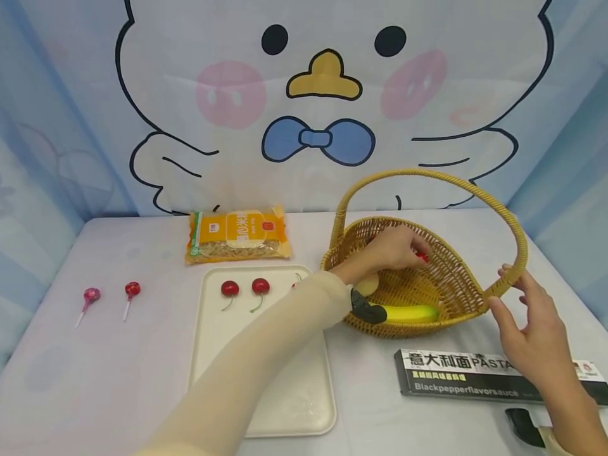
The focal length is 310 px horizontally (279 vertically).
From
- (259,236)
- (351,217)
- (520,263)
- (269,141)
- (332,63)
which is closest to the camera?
(520,263)

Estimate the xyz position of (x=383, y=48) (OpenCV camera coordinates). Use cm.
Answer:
(11.2, -28.4, 45.8)

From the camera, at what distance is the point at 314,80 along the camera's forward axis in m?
0.52

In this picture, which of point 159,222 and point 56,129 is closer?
point 56,129

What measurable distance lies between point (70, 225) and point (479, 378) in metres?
0.81

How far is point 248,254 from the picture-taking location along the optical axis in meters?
0.62

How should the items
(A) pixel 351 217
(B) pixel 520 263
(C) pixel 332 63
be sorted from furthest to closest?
(A) pixel 351 217 → (C) pixel 332 63 → (B) pixel 520 263

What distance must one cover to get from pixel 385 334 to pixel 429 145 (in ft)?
1.35

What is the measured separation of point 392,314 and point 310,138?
0.38m

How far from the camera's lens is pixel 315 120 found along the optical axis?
22.47 inches

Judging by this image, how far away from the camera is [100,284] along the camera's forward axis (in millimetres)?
549

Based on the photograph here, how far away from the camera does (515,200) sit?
75.0 cm

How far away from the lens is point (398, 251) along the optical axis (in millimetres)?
482

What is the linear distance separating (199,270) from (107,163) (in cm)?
30.6

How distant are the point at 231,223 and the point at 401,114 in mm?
392

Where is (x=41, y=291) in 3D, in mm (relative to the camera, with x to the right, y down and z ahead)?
(-485, 130, 517)

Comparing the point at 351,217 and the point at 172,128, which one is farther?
the point at 351,217

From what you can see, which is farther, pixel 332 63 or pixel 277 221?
pixel 277 221

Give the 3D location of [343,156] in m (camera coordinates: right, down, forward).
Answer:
(0.078, -0.156, 0.621)

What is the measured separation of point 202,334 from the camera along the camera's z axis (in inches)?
19.73

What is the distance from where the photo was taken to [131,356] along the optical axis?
46.0 centimetres

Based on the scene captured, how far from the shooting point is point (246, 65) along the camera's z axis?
0.45 metres

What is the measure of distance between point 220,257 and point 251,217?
11.9cm
